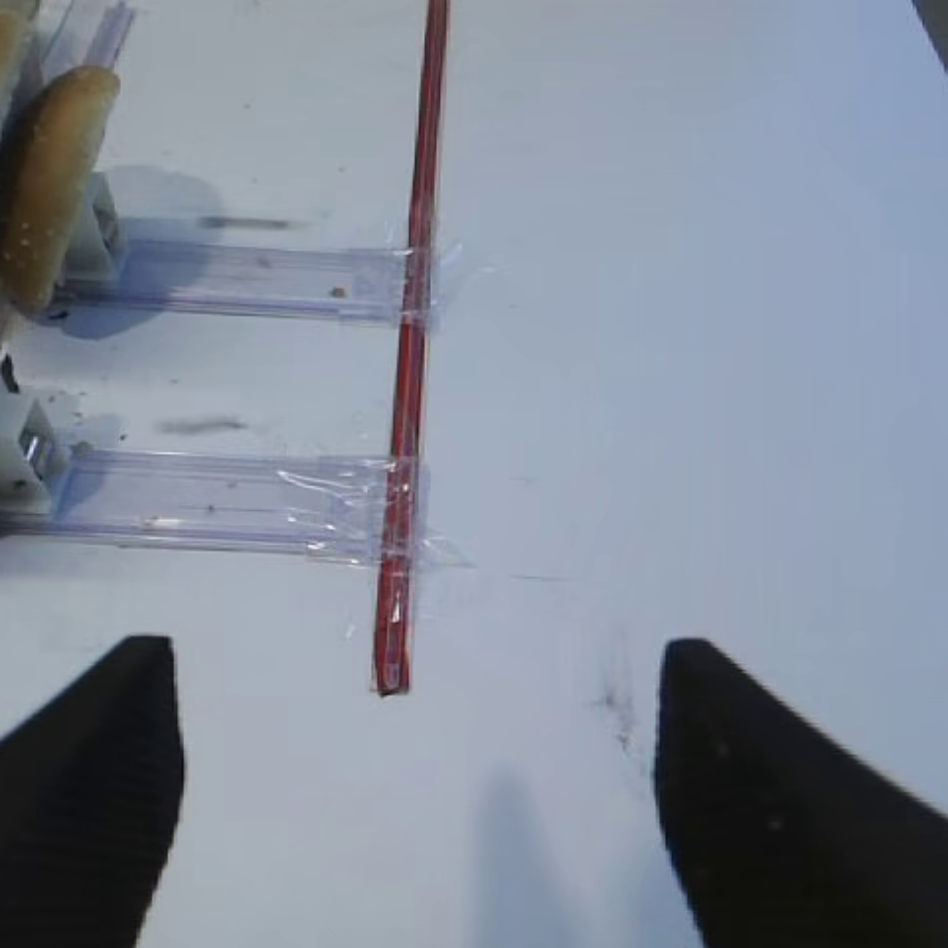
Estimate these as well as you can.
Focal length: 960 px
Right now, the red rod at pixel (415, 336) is 11 in from the gripper tips.
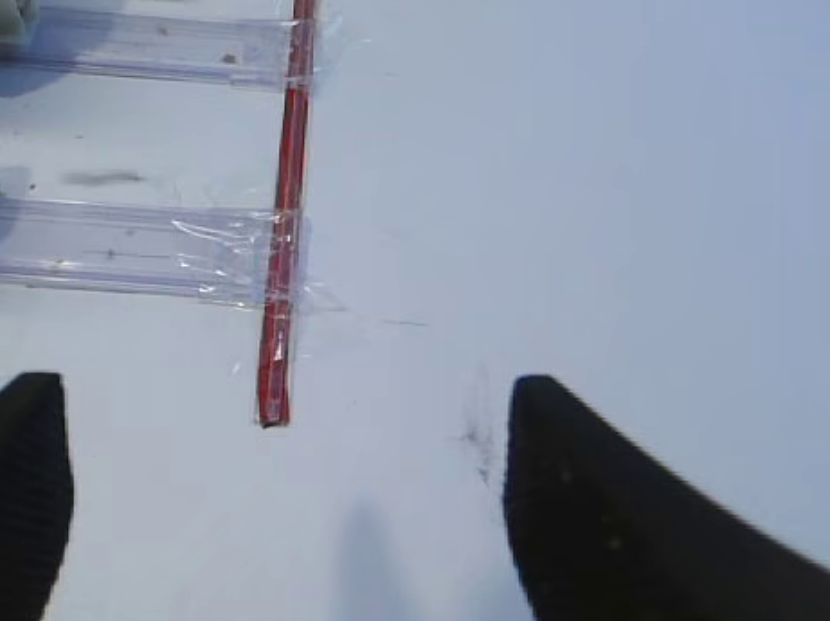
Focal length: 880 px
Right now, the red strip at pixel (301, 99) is 11 in from the gripper tips.
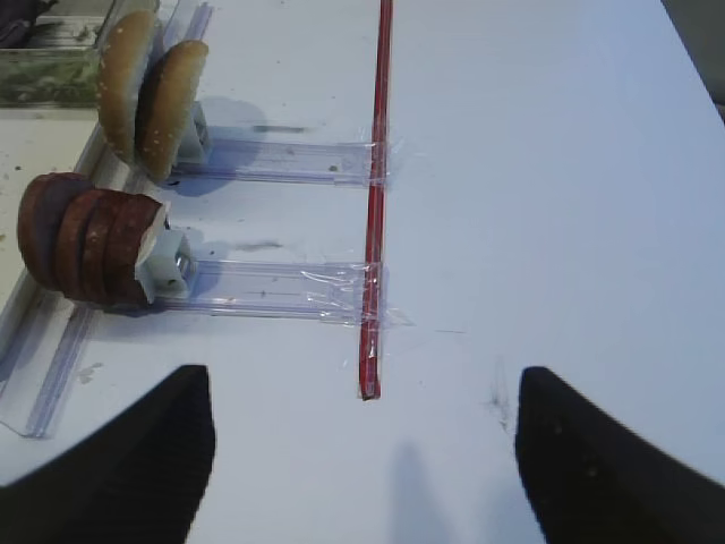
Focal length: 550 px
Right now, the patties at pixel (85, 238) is 9 in from the gripper tips.
